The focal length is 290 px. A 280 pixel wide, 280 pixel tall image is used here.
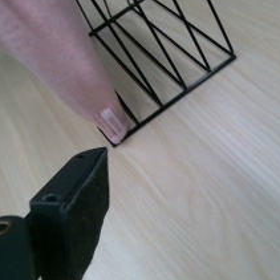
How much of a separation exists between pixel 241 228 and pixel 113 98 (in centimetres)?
15.5

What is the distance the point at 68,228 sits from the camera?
70mm

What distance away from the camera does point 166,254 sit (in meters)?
0.228

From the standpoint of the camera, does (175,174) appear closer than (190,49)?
Yes

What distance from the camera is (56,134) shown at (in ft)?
1.114

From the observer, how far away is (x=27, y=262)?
0.057 metres

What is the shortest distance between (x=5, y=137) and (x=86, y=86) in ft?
0.587

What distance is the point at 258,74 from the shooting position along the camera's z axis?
28.1 cm

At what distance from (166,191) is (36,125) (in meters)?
0.191

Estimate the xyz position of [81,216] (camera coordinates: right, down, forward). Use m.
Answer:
(-0.015, 0.020, 0.078)

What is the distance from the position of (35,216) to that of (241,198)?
191 mm

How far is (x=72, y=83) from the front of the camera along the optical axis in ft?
0.772

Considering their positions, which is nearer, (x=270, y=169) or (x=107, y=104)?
(x=270, y=169)

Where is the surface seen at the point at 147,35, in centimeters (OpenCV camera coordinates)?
(1.1, -13.4, 37.2)

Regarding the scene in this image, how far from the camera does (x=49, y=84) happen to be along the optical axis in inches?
9.24

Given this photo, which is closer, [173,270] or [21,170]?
[173,270]

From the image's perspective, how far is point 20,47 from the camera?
0.211 m
